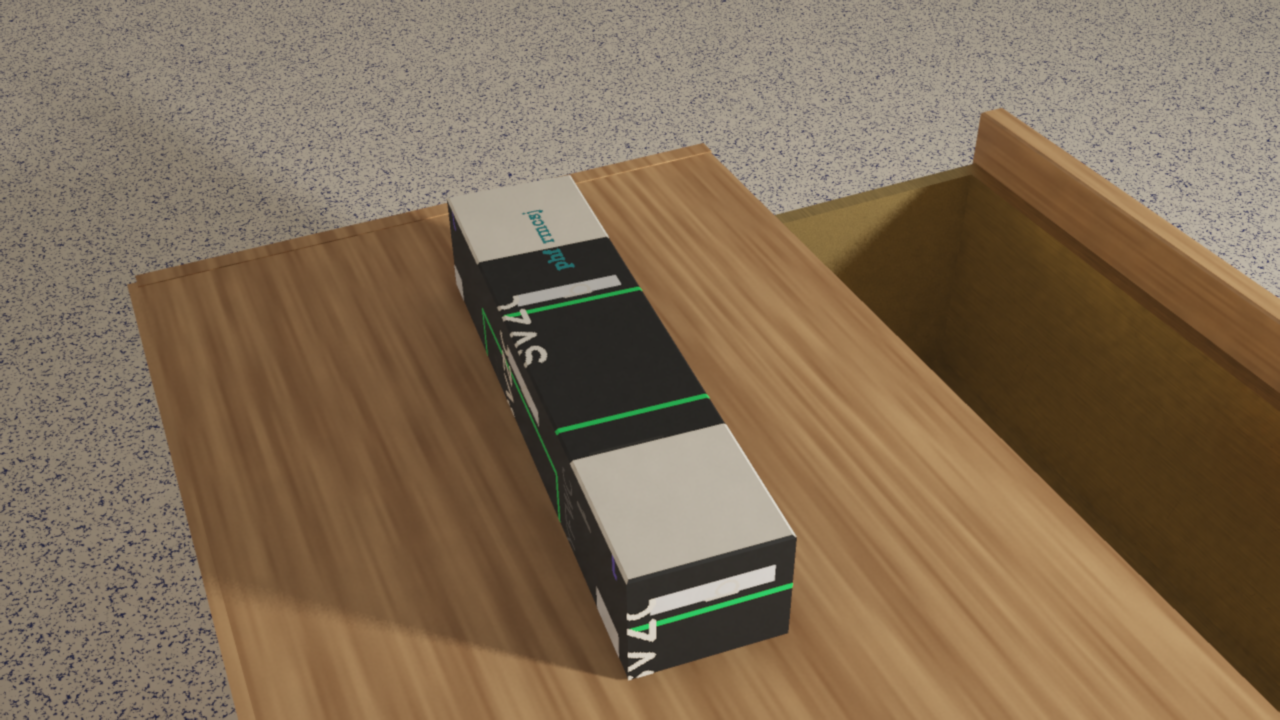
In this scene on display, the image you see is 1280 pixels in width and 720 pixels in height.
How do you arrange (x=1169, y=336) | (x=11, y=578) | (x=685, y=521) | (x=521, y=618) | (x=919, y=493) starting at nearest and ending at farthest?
1. (x=685, y=521)
2. (x=521, y=618)
3. (x=919, y=493)
4. (x=1169, y=336)
5. (x=11, y=578)

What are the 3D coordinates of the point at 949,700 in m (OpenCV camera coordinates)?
(0.079, 0.087, 0.334)

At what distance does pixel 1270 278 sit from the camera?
1008mm

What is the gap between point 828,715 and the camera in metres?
0.331

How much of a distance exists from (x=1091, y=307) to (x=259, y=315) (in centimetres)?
33.9

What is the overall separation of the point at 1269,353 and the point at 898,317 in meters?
0.194

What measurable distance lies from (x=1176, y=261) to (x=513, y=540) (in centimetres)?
29.6

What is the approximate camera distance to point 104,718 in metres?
0.698

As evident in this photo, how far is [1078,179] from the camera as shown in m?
0.556

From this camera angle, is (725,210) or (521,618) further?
(725,210)

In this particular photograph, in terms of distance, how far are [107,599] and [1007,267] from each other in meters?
0.536

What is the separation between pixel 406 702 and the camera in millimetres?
335

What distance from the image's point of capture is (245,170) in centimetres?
115.4

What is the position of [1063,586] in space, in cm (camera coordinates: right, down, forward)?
(11.7, 6.3, 36.4)

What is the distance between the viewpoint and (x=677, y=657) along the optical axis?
34.0 cm

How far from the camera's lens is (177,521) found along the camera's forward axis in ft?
2.669

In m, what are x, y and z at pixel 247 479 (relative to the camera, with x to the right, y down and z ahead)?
(-0.120, 0.036, 0.401)

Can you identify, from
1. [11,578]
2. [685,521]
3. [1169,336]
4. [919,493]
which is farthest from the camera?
[11,578]

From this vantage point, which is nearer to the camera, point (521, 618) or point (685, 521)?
point (685, 521)

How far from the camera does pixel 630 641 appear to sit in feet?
1.082

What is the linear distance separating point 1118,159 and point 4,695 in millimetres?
953

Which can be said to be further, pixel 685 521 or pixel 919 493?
pixel 919 493

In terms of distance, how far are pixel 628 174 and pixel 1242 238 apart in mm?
705
